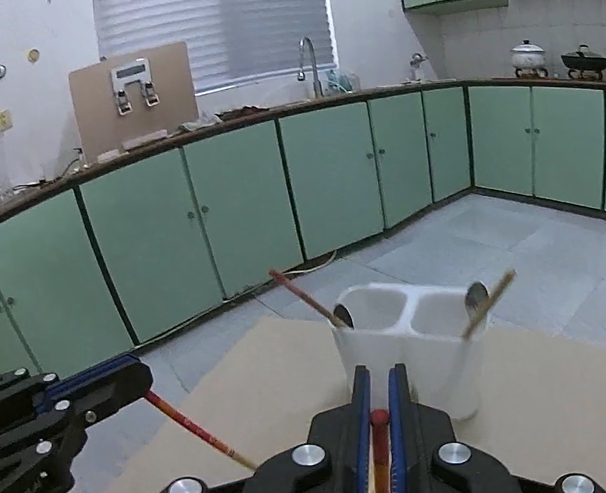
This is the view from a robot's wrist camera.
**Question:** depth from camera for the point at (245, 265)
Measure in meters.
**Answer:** 1.728

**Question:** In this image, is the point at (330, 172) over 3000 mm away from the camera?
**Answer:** No

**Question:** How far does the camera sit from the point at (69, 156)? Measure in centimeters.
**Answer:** 163.9

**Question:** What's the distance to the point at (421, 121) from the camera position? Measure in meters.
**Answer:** 2.100

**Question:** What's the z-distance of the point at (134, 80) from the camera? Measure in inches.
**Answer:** 58.3

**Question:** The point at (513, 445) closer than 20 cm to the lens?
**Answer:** No

